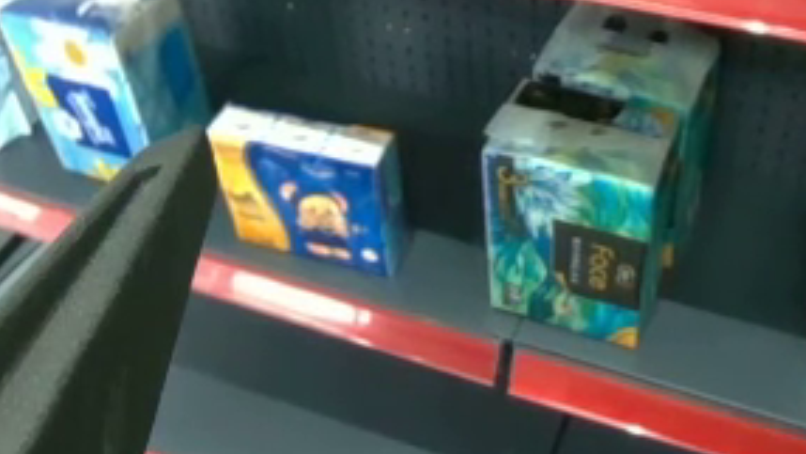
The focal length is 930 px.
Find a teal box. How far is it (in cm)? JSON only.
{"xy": [105, 63], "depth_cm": 79.1}
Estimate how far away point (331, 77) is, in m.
1.032
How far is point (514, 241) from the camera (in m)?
0.731
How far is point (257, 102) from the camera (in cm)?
100.2
